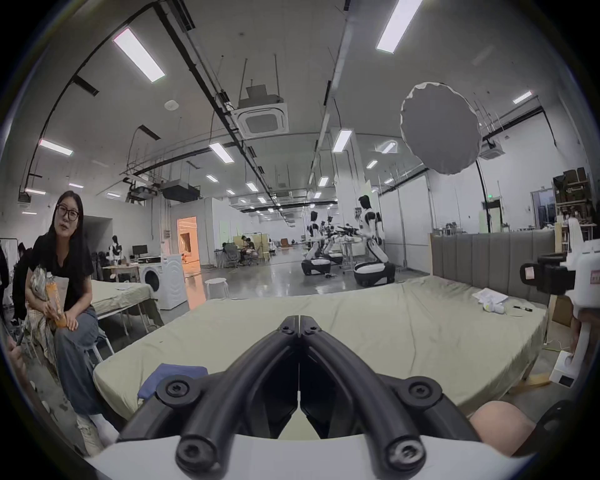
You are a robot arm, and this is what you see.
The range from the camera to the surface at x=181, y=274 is 2.6 m.
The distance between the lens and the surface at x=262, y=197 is 8.9 m.
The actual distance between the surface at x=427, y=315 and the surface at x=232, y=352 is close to 0.9 m.
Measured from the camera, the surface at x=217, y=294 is 2.2 m away.
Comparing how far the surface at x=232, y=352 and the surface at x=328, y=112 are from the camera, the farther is the surface at x=328, y=112.
